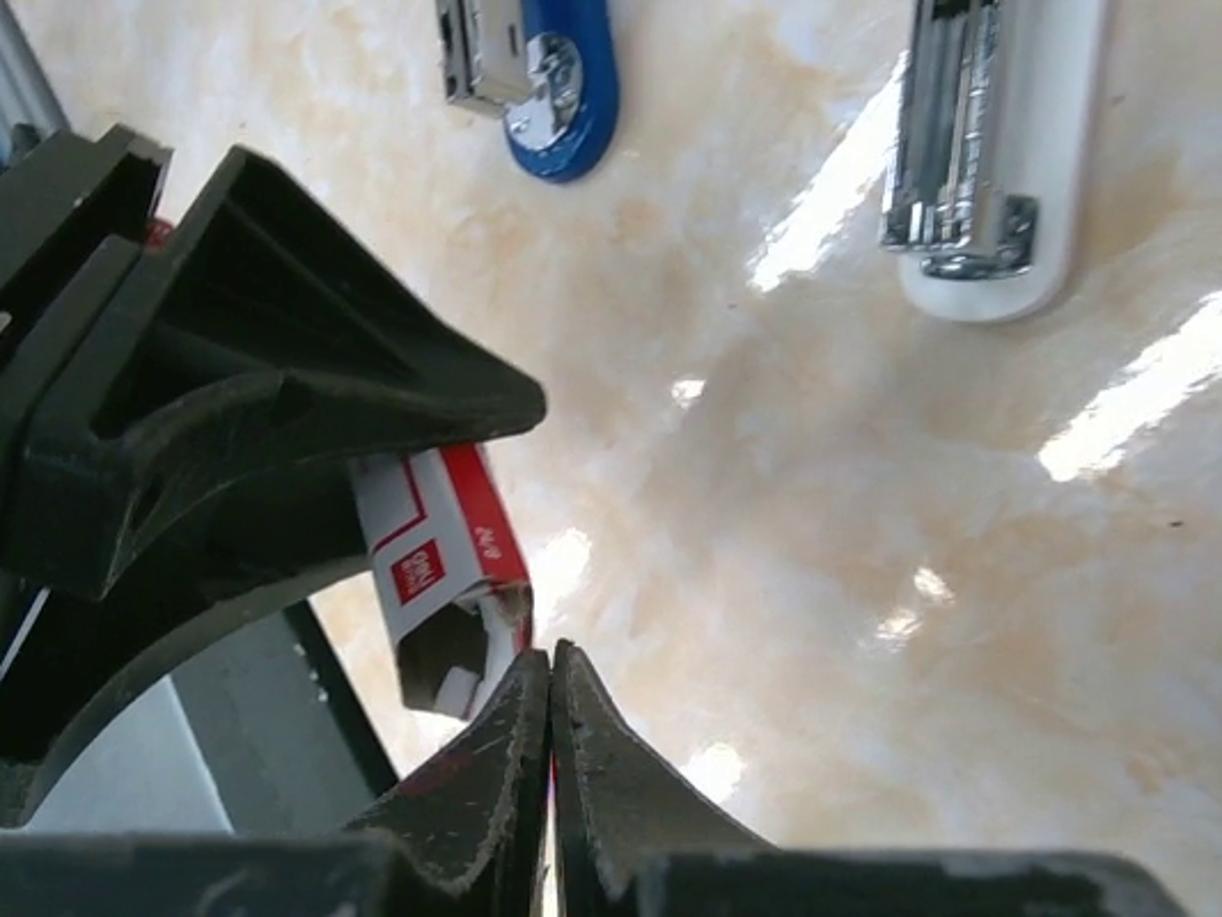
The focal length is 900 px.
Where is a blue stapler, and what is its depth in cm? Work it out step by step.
Location: (526, 49)
Endpoints: (445, 84), (617, 84)
Size in the image = 617 - 445 = 172 px
True size ~ 4.3 cm
Depth = focal length * true size / size in the image = 900 * 4.3 / 172 = 22.5 cm
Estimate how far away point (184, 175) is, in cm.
40.5
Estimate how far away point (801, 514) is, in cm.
20.4
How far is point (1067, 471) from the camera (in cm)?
16.5
